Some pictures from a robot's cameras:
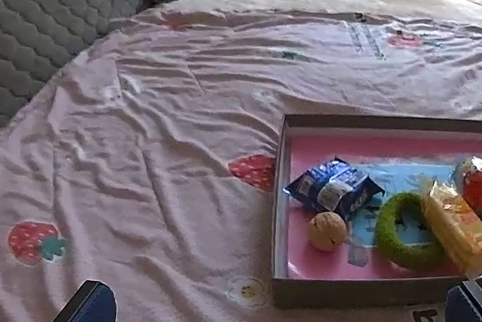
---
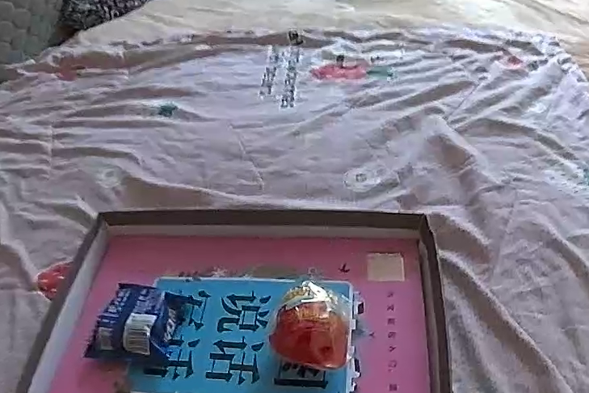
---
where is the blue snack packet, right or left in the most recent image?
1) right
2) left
2
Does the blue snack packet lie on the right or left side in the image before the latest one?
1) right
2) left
1
